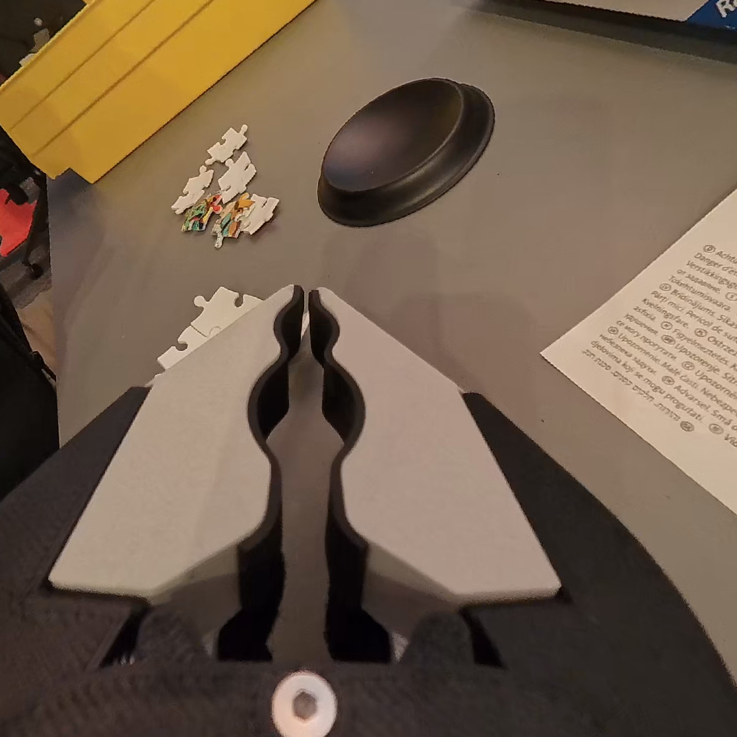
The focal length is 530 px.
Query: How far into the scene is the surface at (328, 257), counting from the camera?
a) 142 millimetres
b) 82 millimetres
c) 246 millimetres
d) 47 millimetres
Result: c
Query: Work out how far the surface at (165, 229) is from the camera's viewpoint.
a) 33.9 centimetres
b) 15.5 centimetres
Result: a
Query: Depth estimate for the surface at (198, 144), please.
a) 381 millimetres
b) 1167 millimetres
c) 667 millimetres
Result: a
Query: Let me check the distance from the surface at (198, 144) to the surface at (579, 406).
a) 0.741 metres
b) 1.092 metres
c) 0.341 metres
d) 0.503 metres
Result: c
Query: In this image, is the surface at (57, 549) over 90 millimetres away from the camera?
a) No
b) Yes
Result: a
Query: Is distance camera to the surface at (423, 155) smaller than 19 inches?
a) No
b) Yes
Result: b
